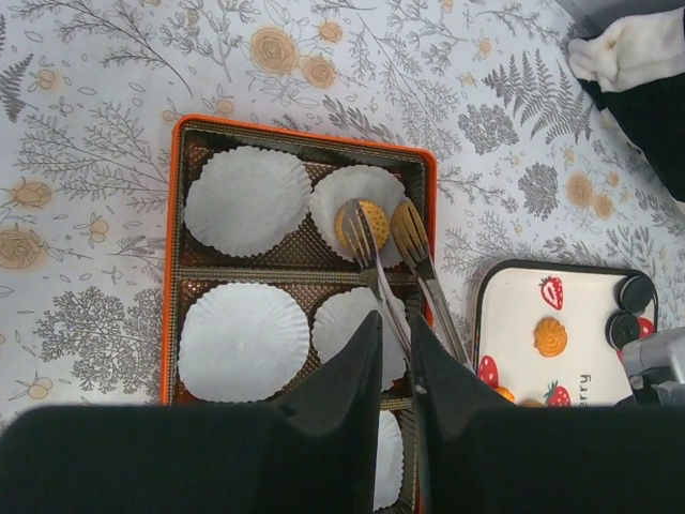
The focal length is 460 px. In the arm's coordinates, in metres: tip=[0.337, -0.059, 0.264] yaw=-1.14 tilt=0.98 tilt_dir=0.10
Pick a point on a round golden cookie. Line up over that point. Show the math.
Round golden cookie: pixel (375, 214)
Spot straight below the gripper: (270, 293)
Offset right in the image ≈ 0.085 m
Offset up in the image ≈ 0.067 m
Image right, in the arm's axes = (cos(yaw), sin(yaw)) = (cos(-1.14), sin(-1.14)) = (0.418, -0.909)
Image up, in the arm's axes = (-sin(yaw), cos(yaw)) = (0.909, 0.418)
Move = offset right × image right + offset up × image up = 0.085 × (0.418, -0.909) + 0.067 × (0.909, 0.418) = (0.096, -0.049) m
Target = tip + move = (0.337, -0.059) + (0.096, -0.049) = (0.433, -0.108) m
Length of the move = √(0.096² + (-0.049)²) = 0.108 m
Already lined up (within 0.02 m)? 0.108 ≥ 0.02, so no
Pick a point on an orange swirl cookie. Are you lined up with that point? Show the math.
Orange swirl cookie: pixel (548, 331)
Spot straight below the gripper: (270, 293)
Offset right in the image ≈ 0.295 m
Offset up in the image ≈ -0.046 m
Image right, in the arm's axes = (cos(yaw), sin(yaw)) = (cos(-1.14), sin(-1.14)) = (0.418, -0.909)
Image up, in the arm's axes = (-sin(yaw), cos(yaw)) = (0.909, 0.418)
Move = offset right × image right + offset up × image up = 0.295 × (0.418, -0.909) + (-0.046) × (0.909, 0.418) = (0.081, -0.287) m
Target = tip + move = (0.337, -0.059) + (0.081, -0.287) = (0.418, -0.346) m
Length of the move = √(0.081² + (-0.287)²) = 0.298 m
Lined up (within 0.02 m)? 0.298 ≥ 0.02, so no
